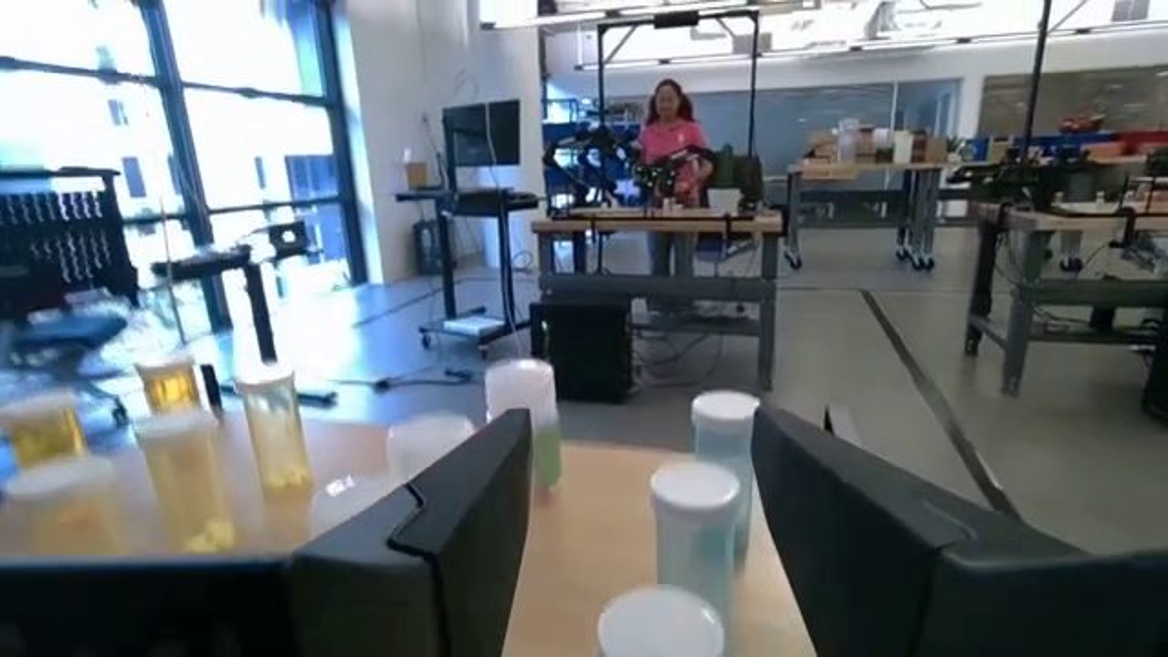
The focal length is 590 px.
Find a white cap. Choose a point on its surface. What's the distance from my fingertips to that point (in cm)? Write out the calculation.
Where the fingertips would meet: pixel (653, 430), depth: about 10.9 cm
White cap: pixel (659, 621), depth: about 12.4 cm
Forward = object depth - fingertip depth = 12.4 - 10.9 = 1.5 cm
Right of the fingertips: about 0.3 cm
Down from the fingertips: about 4.3 cm
Distance = sqrt(forward^2 + right^2 + down^2) = sqrt(1.5^2 + 0.3^2 + 4.3^2) = 4.6 cm
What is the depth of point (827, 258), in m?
5.305
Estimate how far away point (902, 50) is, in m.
5.239
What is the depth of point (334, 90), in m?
4.715
